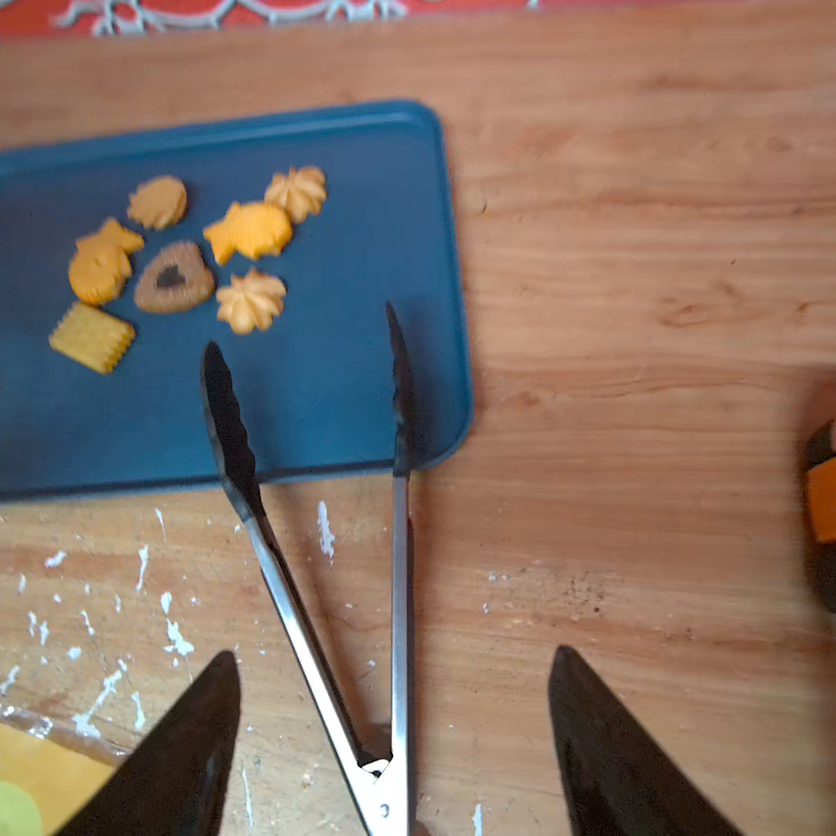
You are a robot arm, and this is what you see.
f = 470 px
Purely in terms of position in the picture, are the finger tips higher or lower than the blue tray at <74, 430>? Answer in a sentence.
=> In the picture, the finger tips appear lower than the blue tray at <74, 430>.
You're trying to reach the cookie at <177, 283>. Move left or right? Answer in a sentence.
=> I'd say left.
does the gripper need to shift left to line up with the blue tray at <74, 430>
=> Yes.
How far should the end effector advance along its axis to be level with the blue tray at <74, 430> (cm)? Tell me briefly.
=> Close to 18.7 centimetres.
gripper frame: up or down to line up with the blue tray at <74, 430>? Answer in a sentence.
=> Go down.
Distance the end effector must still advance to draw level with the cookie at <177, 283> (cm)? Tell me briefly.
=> Around 24.6 centimetres to go.
